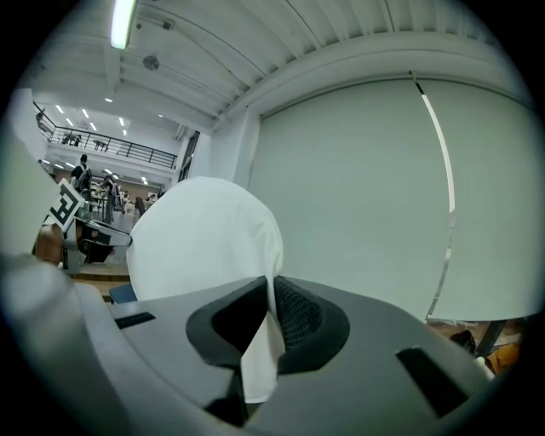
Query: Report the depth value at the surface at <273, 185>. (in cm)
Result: 120.0 cm
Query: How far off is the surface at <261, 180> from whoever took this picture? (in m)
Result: 1.317 m
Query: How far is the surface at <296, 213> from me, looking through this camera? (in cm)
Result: 101.0 cm
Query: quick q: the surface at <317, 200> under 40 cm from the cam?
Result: No
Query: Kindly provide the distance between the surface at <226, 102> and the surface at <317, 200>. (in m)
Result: 1.970 m
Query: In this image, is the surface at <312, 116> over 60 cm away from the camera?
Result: Yes
